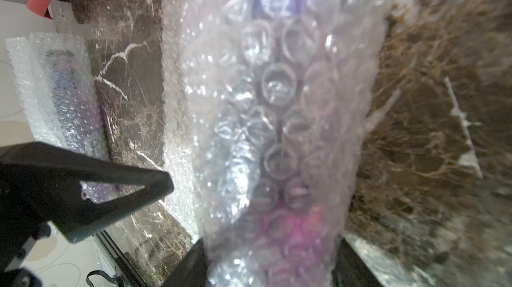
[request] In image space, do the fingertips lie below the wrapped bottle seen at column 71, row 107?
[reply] yes
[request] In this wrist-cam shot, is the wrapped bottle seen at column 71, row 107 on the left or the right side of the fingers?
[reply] left
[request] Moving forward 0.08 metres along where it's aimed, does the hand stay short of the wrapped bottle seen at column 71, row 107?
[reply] yes
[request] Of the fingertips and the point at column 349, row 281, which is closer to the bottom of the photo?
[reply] the point at column 349, row 281
